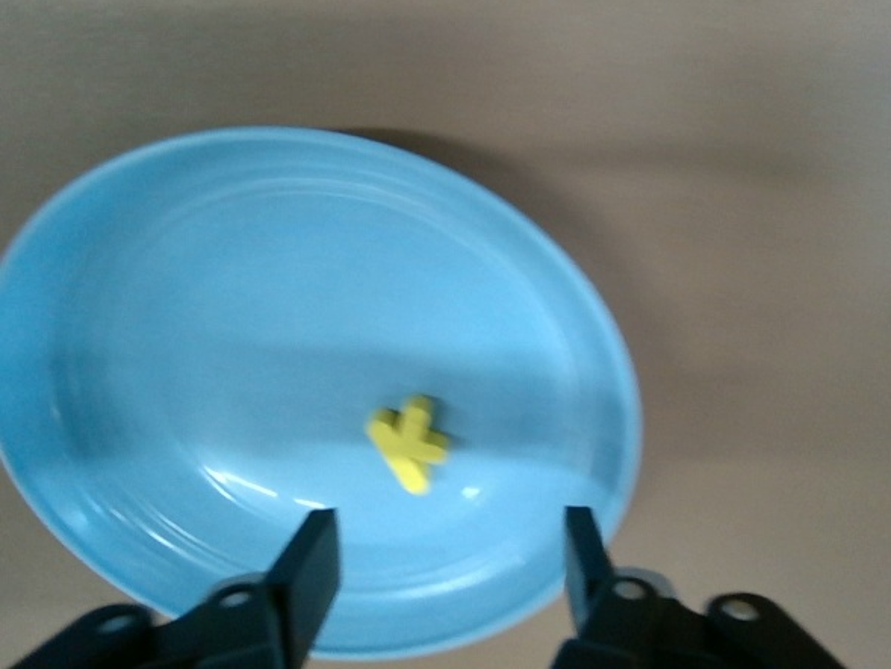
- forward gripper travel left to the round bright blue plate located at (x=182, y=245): 1.1 centimeters
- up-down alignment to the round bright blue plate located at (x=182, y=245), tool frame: 8.1 centimeters up
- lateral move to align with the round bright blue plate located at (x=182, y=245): 7.8 centimeters left
